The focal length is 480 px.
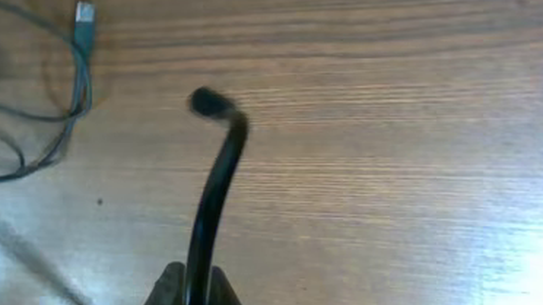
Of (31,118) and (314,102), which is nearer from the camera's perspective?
(314,102)

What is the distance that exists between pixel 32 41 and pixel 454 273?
0.330 m

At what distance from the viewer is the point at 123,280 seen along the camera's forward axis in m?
0.369

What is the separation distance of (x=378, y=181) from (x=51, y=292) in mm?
282

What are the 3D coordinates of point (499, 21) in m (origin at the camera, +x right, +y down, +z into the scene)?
(0.123, -0.073, 0.274)

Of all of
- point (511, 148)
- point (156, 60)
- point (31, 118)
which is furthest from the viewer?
point (31, 118)

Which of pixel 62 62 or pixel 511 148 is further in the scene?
pixel 62 62

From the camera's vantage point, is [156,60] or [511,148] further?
[156,60]

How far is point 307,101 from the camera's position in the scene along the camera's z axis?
0.305 metres

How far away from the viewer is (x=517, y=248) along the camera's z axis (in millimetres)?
305

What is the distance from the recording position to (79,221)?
0.363 metres

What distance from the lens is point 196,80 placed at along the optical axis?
31.5 cm

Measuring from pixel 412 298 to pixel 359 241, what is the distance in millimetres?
48

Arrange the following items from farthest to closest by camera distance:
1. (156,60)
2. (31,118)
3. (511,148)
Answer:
(31,118)
(156,60)
(511,148)

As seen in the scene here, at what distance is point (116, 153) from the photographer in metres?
0.341

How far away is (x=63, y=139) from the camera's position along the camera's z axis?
347 mm

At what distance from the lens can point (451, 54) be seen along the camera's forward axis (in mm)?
283

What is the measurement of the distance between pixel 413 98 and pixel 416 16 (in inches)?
1.86

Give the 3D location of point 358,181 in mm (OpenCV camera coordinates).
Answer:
(53, 18, 312)

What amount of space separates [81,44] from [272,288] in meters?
0.221

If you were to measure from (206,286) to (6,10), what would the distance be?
33.8 centimetres

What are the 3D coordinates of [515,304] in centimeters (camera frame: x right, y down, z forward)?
(14.3, 8.9, 31.4)

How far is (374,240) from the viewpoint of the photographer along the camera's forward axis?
1.052ft
